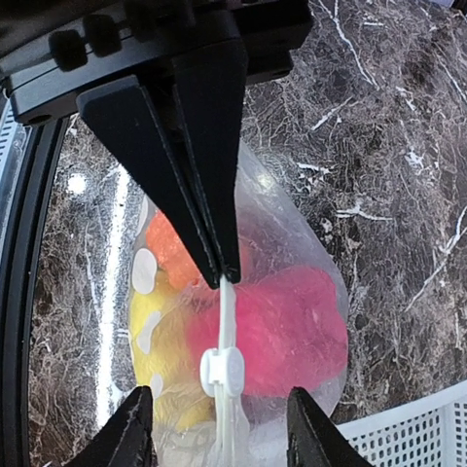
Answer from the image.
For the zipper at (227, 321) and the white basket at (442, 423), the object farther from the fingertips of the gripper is the white basket.
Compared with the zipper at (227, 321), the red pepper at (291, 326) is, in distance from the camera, farther.
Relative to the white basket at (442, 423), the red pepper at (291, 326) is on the left in the image.
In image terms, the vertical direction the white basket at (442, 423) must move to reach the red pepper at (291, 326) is up.
